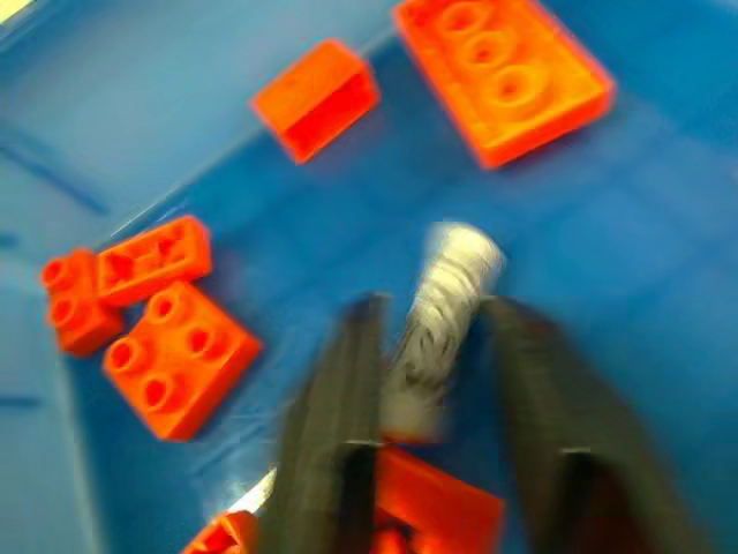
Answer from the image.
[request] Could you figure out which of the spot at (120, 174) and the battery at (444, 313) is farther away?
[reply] spot at (120, 174)
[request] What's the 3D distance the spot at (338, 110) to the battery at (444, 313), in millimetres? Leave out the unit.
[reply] 80
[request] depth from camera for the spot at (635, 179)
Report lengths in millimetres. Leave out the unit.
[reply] 113
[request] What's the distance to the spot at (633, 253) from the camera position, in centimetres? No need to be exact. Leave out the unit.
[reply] 11
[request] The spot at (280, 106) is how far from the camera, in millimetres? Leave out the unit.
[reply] 144
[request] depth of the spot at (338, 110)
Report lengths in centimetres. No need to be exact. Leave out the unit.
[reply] 15
